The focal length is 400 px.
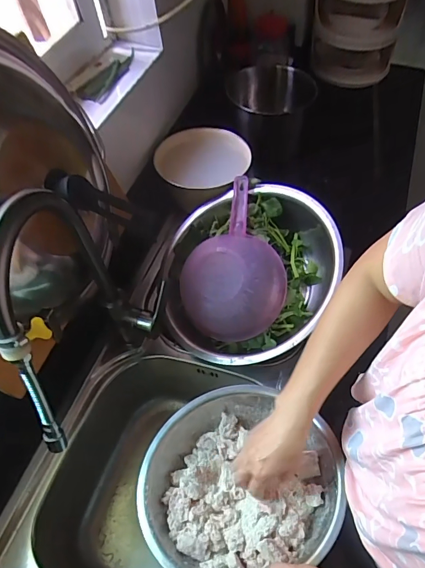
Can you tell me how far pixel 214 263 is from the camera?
0.739 m

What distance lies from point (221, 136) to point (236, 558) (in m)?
0.884

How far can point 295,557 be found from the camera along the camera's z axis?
0.453m

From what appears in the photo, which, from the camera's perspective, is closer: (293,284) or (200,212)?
(293,284)

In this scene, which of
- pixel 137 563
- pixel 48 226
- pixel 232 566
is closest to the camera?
pixel 232 566

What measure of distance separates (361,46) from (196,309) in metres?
1.210

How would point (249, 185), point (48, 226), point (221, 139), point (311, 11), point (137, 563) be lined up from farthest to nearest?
point (311, 11), point (221, 139), point (249, 185), point (137, 563), point (48, 226)

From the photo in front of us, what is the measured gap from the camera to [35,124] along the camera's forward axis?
0.621 meters

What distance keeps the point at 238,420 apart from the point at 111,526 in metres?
0.359

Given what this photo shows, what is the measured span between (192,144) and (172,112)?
85 mm

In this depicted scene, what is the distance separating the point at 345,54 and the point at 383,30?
0.150 m

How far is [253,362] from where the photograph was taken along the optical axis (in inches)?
27.04

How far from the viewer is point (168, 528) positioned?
1.691 ft

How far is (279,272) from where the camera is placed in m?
0.763

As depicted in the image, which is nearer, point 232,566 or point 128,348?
point 232,566

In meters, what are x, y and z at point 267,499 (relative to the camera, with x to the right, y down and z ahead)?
(0.074, 0.296, 0.500)

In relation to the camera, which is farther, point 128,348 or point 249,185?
point 249,185

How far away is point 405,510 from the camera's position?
1.019ft

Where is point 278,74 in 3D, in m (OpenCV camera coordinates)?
(0.184, -0.529, 1.159)

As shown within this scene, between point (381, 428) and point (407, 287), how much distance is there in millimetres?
150

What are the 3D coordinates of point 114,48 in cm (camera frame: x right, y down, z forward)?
(-19.9, -49.0, 102.2)

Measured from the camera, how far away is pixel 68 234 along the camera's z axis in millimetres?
584

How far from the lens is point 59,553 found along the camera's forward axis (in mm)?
670
